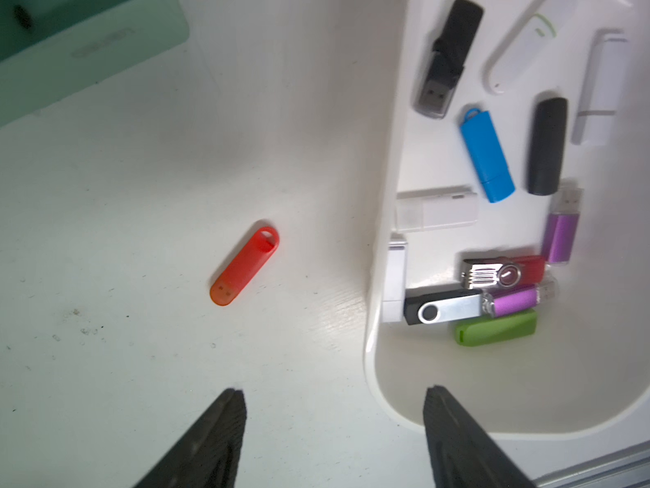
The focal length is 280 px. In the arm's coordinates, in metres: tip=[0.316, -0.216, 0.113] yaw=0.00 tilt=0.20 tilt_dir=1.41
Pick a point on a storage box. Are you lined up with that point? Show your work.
Storage box: pixel (369, 354)
Spot straight below the gripper: (333, 277)
Gap right in the image: about 0.017 m
Gap up in the image: about -0.012 m
Image right, in the arm's axes = (cos(yaw), sin(yaw)) = (cos(0.00), sin(0.00)) = (1.000, 0.000)
Image up, in the arm's axes = (-sin(yaw), cos(yaw)) = (0.000, 1.000)
Move = gap right * image right + gap up * image up = 0.017 * (1.000, 0.000) + (-0.012) * (0.000, 1.000) = (0.017, -0.012) m
Goal = tip + move = (0.316, -0.216) + (0.017, -0.012) = (0.333, -0.228) m
Length of the move = sqrt(0.017^2 + (-0.012)^2) = 0.021 m
Lined up (within 0.02 m)? 0.021 >= 0.02, so no
